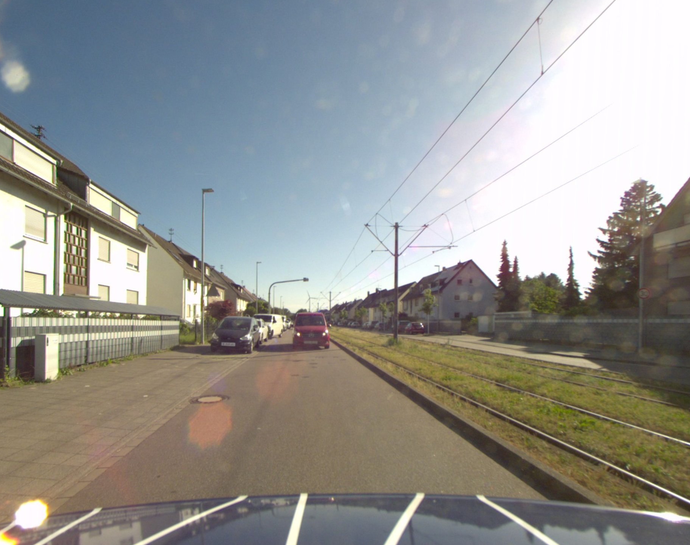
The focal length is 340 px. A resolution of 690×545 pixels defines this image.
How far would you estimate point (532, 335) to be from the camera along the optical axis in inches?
1094

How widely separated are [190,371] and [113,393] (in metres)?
3.15

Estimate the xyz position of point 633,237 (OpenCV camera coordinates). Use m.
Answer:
(33.09, -3.58, 45.71)

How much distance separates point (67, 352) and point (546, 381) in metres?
12.6

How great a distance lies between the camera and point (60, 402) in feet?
18.1

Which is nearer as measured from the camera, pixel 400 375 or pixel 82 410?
pixel 82 410

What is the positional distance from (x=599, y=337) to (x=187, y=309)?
33.1 metres

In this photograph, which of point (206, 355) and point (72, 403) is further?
point (206, 355)

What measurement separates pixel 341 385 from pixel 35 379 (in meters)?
6.81

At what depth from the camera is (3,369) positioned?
18.5 feet

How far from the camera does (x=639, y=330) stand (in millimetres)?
19716

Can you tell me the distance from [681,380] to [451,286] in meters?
48.5

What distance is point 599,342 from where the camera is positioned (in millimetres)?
21908

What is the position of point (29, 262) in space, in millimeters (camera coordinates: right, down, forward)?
(-13394, -489, 13222)

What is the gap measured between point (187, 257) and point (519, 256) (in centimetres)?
4448

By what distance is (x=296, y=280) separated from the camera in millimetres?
34669

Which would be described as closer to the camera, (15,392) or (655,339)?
(15,392)

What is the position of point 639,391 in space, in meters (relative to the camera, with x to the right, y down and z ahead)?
(6.88, 2.88, 8.74)

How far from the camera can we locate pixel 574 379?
10255 millimetres

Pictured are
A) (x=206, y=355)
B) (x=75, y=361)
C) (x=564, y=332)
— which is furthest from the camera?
(x=564, y=332)

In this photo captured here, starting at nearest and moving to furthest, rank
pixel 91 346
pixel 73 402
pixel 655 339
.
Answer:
pixel 73 402 → pixel 91 346 → pixel 655 339

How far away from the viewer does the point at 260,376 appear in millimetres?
9506

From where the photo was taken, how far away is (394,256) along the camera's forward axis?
21.0 meters
